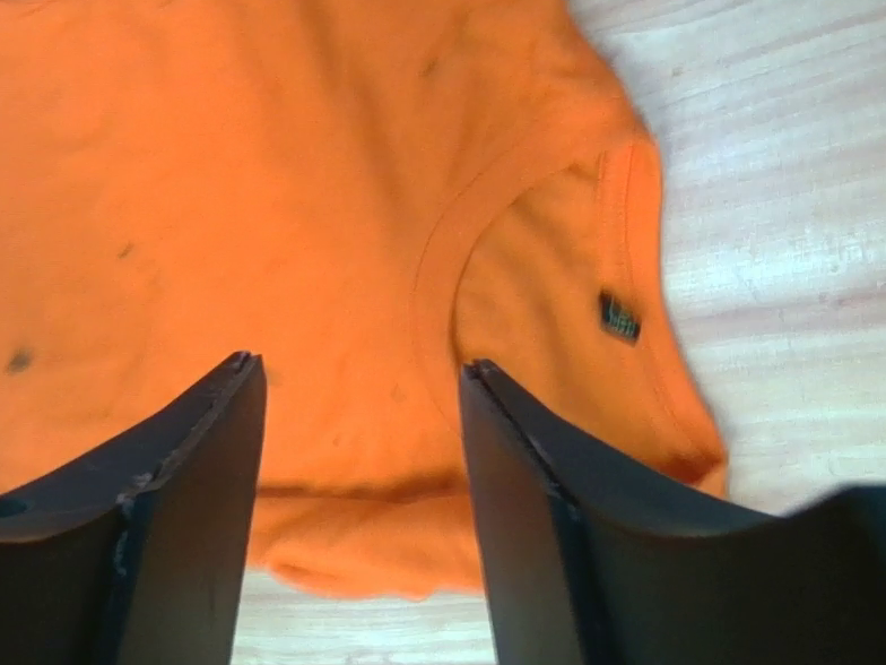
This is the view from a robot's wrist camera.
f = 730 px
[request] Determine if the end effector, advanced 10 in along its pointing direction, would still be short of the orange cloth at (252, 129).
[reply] no
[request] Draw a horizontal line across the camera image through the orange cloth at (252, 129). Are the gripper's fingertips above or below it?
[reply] below
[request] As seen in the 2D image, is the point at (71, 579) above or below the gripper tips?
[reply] below
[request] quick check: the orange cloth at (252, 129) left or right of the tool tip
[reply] left
